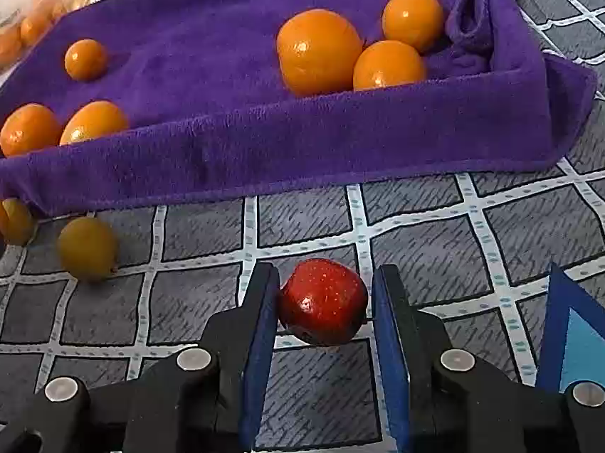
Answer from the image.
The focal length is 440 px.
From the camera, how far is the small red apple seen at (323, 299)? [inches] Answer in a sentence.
The depth of the small red apple seen at (323, 299) is 4.1 in.
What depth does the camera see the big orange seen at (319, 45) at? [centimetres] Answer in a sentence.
Along the camera's viewing axis, the big orange seen at (319, 45) is 18.5 cm out.
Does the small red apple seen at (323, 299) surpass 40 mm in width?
No
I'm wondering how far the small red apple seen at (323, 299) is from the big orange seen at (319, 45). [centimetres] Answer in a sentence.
The actual distance between the big orange seen at (319, 45) and the small red apple seen at (323, 299) is close to 11.7 cm.
